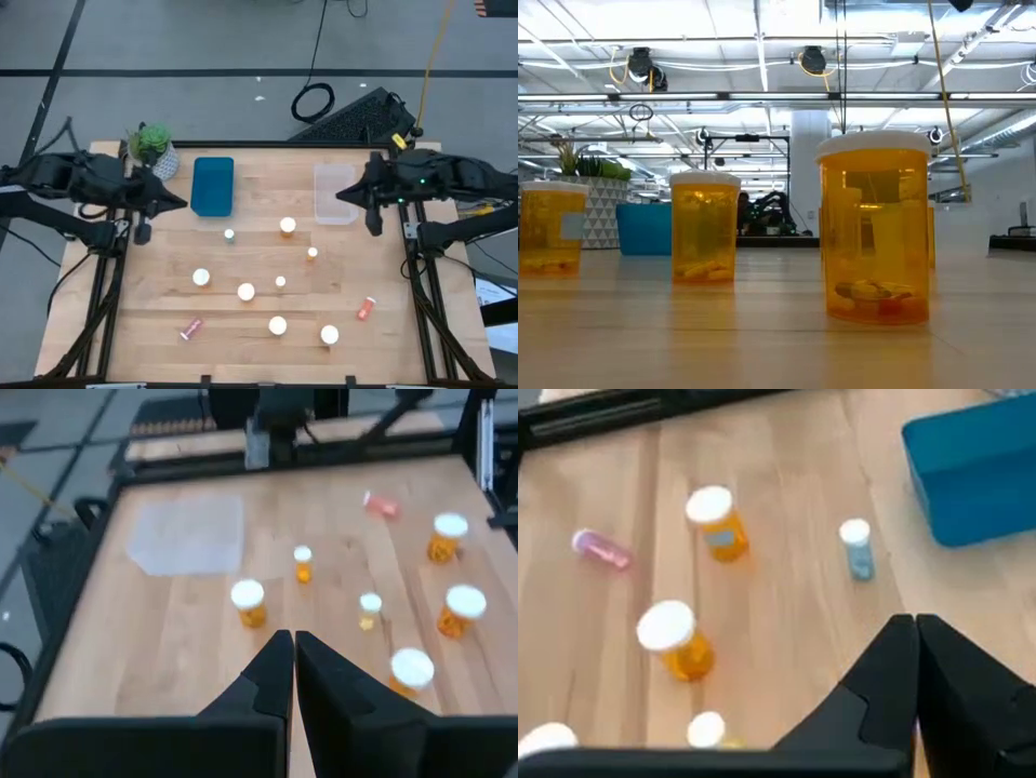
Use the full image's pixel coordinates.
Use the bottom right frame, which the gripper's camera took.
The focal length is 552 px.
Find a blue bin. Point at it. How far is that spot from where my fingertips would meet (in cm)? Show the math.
Where the fingertips would meet: at (912, 635), depth ≈ 10.9 cm
Blue bin: at (1013, 466), depth ≈ 58.8 cm
Ahead = object depth − fingertip depth = 58.8 − 10.9 = 47.9 cm
Right of the fingertips ≈ 15.4 cm
Down from the fingertips ≈ -9.9 cm
Straight-line distance = √(ahead² + right² + down²) = √(47.9² + 15.4² + (-9.9)²) = 51.3 cm
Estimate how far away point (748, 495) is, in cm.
61.1
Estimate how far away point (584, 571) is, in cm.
57.0
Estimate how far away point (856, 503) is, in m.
0.58
